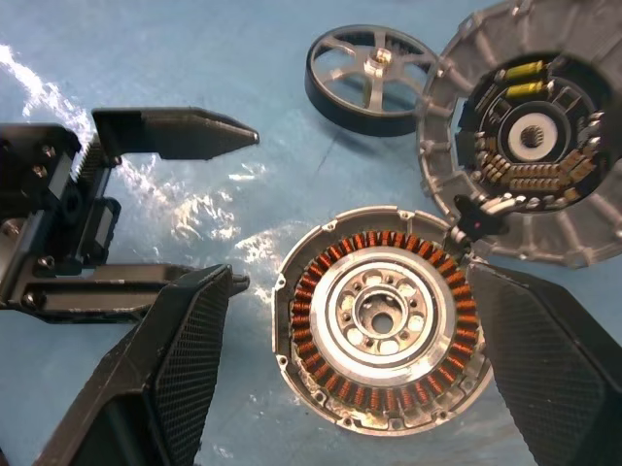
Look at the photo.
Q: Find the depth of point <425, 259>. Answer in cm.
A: 19.7
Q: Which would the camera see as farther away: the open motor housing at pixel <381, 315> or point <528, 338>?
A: open motor housing at pixel <381, 315>
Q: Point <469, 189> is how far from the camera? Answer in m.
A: 0.178
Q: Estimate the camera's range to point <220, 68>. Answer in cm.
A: 35.4
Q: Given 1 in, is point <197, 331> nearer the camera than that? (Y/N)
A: N.
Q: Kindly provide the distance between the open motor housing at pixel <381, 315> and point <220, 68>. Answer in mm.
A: 280
